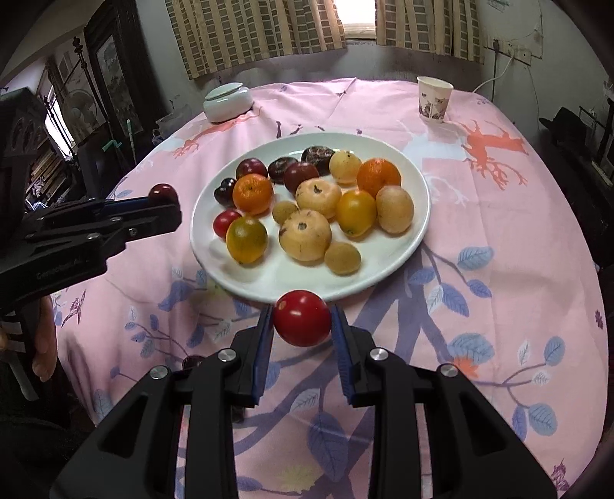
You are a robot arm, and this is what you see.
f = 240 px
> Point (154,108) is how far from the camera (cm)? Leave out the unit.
120.6
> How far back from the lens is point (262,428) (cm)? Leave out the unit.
13.4
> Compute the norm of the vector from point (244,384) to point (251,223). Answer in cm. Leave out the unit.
15.7
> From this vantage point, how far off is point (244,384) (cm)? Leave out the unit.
6.4
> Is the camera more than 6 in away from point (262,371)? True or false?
false
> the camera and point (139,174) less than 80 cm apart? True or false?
true
